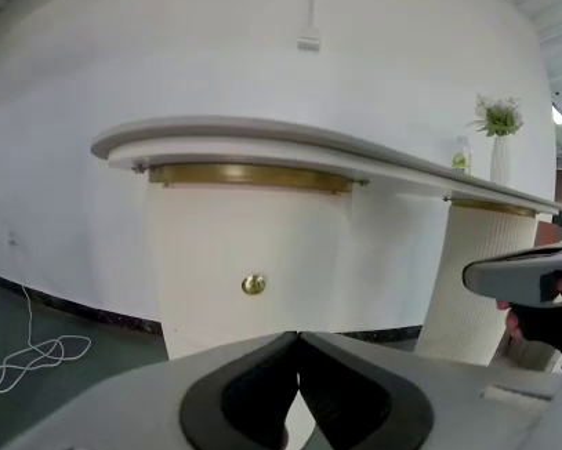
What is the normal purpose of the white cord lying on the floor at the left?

Carrying electrical power or a signal.

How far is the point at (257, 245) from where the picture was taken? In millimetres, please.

252

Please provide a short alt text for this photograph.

A wrist-camera view shows a long, pale counter with gold-coloured trim against a white wall.

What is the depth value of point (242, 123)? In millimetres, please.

153

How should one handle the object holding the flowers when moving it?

Keep it upright and grip it gently.

